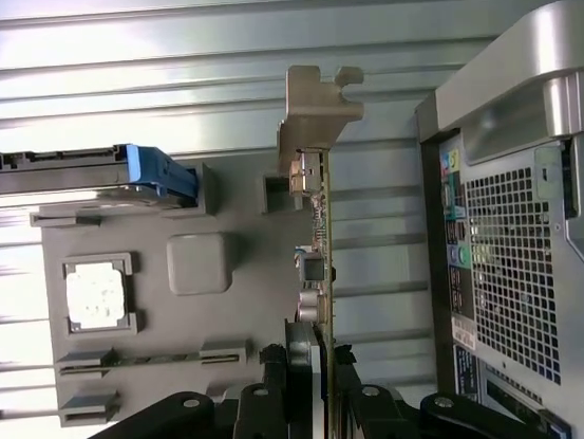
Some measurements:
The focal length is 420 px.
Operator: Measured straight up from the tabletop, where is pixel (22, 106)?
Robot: It's 0.0 cm up.
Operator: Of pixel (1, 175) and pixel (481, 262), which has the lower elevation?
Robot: Pixel (481, 262) is lower.
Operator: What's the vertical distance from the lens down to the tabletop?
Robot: The camera is at 34.4 cm.
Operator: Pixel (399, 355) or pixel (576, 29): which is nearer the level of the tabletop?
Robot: Pixel (399, 355) is lower.
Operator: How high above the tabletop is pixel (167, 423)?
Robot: Its height is 25.4 cm.
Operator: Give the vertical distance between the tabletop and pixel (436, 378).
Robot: Its height is 1.7 cm.
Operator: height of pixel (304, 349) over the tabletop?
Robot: It's 20.7 cm up.
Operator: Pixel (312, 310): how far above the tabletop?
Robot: It's 19.4 cm up.
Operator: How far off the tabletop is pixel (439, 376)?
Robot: It's 1.9 cm up.
